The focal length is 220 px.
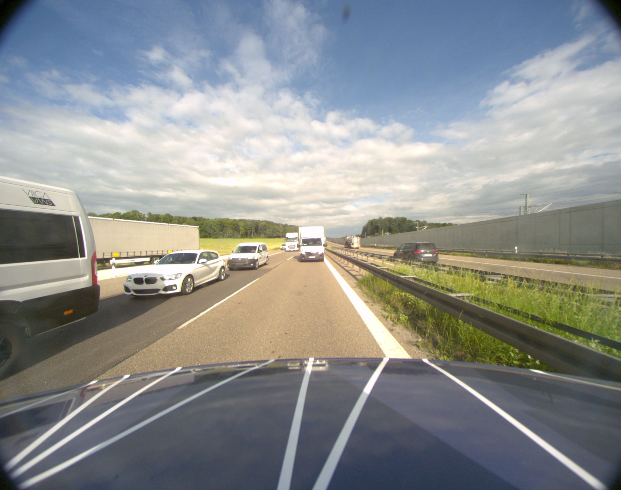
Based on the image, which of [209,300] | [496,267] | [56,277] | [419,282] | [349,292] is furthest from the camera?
[496,267]

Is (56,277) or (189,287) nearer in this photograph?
(56,277)

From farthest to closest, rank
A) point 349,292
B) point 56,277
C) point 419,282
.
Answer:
point 349,292 > point 419,282 > point 56,277

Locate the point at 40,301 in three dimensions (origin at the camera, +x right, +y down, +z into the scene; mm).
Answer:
(-3666, 772, 3014)

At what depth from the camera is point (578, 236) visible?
67.8ft

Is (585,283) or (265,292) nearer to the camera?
(265,292)

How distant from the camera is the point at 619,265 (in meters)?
13.7

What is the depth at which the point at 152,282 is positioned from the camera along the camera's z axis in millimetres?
6381

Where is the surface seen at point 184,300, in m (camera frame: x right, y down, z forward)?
(-3.95, 1.74, 6.95)

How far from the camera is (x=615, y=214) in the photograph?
59.5 ft

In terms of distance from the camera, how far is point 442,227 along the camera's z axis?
42.2 metres

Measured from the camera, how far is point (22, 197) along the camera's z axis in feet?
9.76

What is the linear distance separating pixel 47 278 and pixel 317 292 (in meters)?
6.08

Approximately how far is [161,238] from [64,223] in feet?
70.5

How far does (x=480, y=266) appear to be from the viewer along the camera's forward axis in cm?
1501

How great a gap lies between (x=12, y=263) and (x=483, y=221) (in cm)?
4166

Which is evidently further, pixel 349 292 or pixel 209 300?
pixel 349 292

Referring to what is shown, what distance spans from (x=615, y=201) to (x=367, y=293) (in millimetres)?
26395

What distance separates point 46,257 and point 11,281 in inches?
17.5

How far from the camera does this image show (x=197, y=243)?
26.4 metres

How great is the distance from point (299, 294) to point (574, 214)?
29.4 metres

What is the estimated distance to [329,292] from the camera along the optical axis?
24.4ft

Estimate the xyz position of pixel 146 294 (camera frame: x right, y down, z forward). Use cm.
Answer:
(-465, 140, 626)
